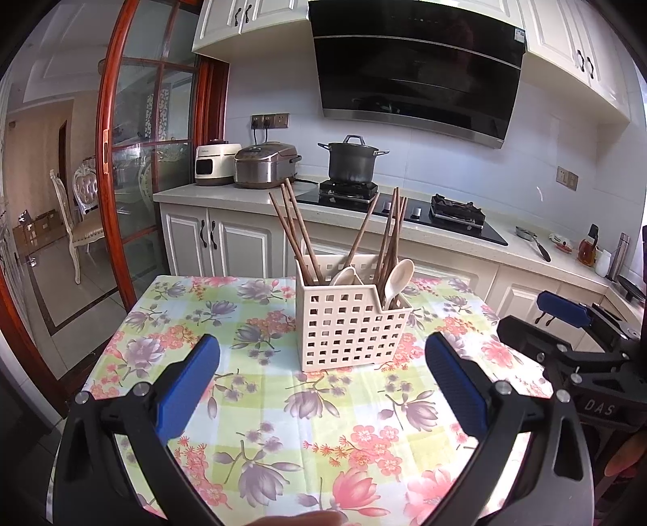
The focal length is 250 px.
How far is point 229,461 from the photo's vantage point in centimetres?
20.0

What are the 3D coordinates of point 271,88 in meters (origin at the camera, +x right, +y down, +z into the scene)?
(-0.302, -1.063, 1.198)

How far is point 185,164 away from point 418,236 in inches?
58.67

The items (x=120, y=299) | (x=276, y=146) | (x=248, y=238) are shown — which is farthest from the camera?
(x=120, y=299)

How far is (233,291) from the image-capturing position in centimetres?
50.5

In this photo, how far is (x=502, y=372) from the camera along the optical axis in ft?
1.082

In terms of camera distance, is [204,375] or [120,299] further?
[120,299]

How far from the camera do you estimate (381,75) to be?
837 millimetres

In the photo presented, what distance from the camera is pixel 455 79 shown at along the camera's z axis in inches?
28.28

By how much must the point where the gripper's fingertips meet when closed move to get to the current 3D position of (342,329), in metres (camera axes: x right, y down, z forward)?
(0.025, 0.044, 0.175)

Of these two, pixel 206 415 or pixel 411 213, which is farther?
pixel 411 213

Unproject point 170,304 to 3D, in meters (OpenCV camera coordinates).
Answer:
(-0.308, 0.077, 0.437)

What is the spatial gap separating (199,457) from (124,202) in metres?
1.353

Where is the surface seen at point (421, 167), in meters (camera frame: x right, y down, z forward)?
(0.512, -0.506, 1.140)

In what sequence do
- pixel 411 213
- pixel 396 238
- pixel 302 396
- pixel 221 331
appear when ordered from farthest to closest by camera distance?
1. pixel 411 213
2. pixel 221 331
3. pixel 396 238
4. pixel 302 396

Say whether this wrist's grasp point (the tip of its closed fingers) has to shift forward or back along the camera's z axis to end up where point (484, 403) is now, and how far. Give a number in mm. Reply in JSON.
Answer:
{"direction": "back", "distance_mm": 69}

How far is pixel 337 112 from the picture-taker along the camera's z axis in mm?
1070

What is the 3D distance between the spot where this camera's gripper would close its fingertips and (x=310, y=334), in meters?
0.179

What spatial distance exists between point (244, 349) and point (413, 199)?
1062mm

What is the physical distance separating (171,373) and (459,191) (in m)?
1.365

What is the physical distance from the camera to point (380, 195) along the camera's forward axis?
1.121m

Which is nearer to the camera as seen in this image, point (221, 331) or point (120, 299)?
point (221, 331)

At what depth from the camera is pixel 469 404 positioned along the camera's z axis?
0.068 meters

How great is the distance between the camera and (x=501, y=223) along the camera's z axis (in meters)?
0.996

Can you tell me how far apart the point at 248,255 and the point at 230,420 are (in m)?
0.801

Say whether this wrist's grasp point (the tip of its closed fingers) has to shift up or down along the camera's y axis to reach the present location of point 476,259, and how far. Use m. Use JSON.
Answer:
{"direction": "up", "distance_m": 0.058}

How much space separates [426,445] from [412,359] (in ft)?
0.512
